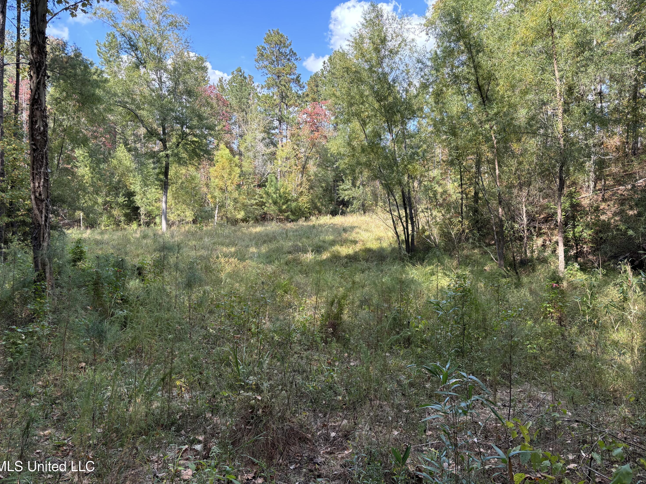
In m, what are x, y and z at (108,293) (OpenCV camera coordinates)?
(-3.58, 0.87, 4.96)

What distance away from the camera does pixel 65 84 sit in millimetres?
9469

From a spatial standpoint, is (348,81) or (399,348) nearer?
(399,348)

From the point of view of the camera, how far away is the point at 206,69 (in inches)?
661

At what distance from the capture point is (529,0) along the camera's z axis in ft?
29.6

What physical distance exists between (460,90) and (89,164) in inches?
697

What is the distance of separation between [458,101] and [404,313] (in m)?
7.11

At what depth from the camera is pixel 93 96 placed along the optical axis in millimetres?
9799

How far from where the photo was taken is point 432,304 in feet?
16.6

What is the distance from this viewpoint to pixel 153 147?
74.3ft

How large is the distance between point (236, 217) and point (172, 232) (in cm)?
871

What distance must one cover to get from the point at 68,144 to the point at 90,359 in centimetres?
1155

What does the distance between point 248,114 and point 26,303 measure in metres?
31.1

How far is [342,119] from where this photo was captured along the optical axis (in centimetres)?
1106

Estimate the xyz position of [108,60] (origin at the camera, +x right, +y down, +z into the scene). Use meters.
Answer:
(-12.20, -10.33, 16.90)

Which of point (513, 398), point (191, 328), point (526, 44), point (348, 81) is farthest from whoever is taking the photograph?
point (348, 81)

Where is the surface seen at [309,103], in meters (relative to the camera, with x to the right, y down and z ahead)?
(-1.37, -13.90, 29.89)

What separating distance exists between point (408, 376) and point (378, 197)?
12.3 m

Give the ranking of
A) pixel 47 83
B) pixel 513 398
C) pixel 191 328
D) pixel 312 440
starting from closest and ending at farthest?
pixel 312 440 < pixel 513 398 < pixel 191 328 < pixel 47 83

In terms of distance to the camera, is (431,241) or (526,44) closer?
(526,44)

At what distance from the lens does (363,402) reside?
10.6 ft

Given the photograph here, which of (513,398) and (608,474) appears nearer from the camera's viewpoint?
(608,474)

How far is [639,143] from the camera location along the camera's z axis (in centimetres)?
1334
